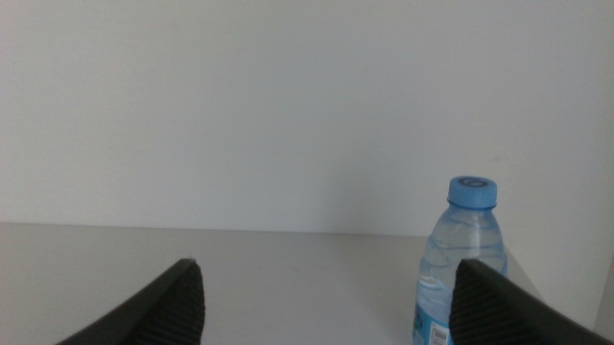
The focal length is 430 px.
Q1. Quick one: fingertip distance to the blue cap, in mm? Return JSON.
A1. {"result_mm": 203}

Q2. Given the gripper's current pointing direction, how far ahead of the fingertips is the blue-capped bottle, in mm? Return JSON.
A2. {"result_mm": 167}

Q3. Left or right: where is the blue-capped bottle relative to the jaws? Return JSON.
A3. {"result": "right"}

